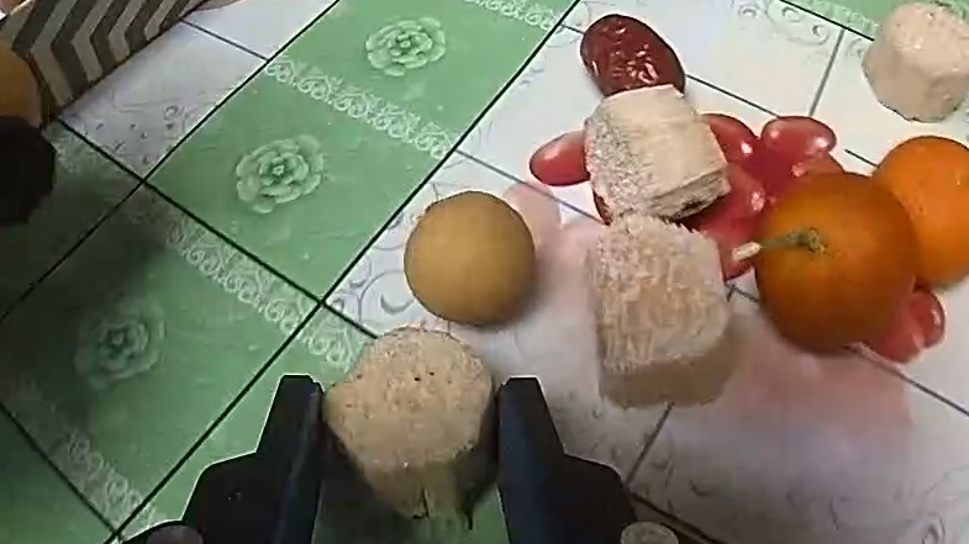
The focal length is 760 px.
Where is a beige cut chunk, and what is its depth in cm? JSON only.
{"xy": [404, 426], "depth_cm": 11.0}
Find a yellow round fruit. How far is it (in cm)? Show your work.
Position in the image: (468, 257)
Edge pixels: (403, 259), (541, 259)
Span in pixels = 541 − 403 = 138 px
Real span ≈ 2.4 cm
Distance from the camera = focal length × real span / span in pixels = 760 × 2.4 / 138 = 13.2 cm
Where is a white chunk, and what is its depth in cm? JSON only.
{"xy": [922, 59], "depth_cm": 14.5}
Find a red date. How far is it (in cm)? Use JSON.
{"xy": [632, 53], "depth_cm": 15.8}
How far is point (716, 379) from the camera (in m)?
0.119
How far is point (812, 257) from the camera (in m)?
0.111
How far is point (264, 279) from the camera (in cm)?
15.2
